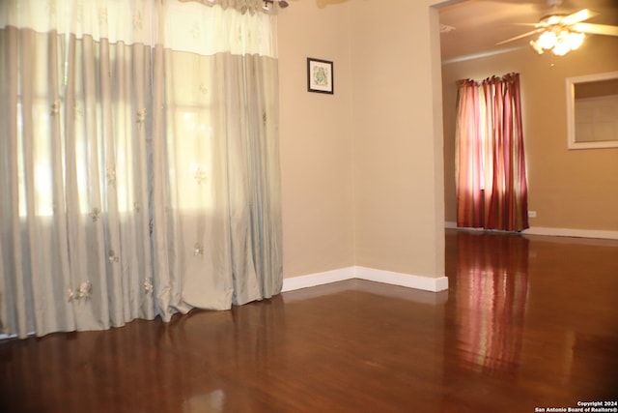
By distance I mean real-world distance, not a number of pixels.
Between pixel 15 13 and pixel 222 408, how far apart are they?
239 cm

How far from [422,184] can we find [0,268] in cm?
290

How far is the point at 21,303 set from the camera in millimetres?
2703

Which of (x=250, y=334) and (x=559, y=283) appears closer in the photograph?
(x=250, y=334)

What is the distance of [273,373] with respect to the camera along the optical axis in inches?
86.6

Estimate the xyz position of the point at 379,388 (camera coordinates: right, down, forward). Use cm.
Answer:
(29, 75, 201)

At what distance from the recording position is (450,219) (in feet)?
27.3

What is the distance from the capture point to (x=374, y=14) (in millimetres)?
4133

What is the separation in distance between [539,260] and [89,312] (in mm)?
4294

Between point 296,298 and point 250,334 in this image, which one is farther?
point 296,298

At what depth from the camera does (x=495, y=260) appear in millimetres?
5125

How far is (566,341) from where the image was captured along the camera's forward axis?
2.54 m

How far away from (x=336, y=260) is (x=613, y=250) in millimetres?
3440

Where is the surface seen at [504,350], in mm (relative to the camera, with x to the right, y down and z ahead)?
(976, 718, 2424)

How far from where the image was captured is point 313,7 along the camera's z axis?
4.04 meters

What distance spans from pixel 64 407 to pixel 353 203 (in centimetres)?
298

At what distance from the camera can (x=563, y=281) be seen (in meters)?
4.02

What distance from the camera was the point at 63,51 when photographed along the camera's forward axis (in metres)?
2.84

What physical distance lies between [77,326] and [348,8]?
333 cm

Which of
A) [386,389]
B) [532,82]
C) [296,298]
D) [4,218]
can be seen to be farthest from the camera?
[532,82]

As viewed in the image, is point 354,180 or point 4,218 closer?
point 4,218

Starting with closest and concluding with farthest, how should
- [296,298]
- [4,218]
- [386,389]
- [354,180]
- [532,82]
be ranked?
1. [386,389]
2. [4,218]
3. [296,298]
4. [354,180]
5. [532,82]

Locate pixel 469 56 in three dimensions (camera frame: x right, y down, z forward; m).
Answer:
(2.56, -2.38, 7.73)
